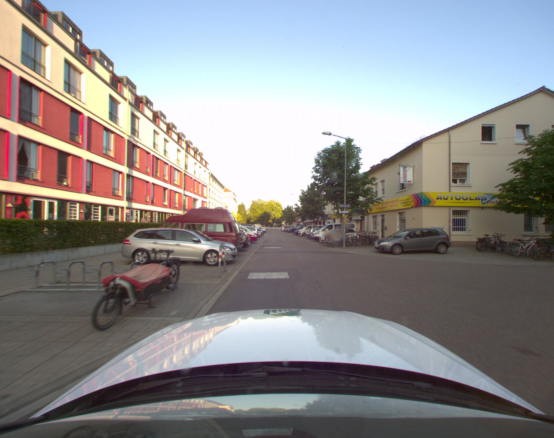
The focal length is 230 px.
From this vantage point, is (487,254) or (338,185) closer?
(487,254)

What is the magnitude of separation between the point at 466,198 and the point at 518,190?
290 centimetres

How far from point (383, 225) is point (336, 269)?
1739cm

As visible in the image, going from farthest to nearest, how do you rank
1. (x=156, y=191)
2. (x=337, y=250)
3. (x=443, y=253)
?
1. (x=156, y=191)
2. (x=337, y=250)
3. (x=443, y=253)

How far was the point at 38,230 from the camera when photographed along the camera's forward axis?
8478 mm

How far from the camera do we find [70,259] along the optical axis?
9588 mm

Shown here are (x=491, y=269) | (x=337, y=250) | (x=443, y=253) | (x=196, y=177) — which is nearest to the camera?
(x=491, y=269)

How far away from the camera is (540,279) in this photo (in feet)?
23.2

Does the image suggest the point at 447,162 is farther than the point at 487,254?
Yes

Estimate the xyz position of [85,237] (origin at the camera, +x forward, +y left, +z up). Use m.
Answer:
(10.50, 8.75, -0.84)

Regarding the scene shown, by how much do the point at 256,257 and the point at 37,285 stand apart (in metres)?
8.17

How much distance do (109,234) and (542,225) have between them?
94.9ft

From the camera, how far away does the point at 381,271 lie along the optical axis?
808 cm

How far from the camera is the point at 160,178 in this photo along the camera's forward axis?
30.9m

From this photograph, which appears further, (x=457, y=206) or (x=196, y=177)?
(x=196, y=177)

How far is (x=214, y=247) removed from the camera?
29.9 ft

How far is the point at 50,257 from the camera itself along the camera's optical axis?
28.8 ft

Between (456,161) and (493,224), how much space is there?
537cm

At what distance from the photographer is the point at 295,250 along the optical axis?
15.2 metres

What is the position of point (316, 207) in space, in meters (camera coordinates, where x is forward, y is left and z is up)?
(34.39, -5.96, 1.69)

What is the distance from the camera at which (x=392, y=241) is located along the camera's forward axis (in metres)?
13.2

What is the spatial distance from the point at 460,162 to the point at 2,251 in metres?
25.1

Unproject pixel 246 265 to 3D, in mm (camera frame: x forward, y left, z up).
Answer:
(9437, 1258, -1914)
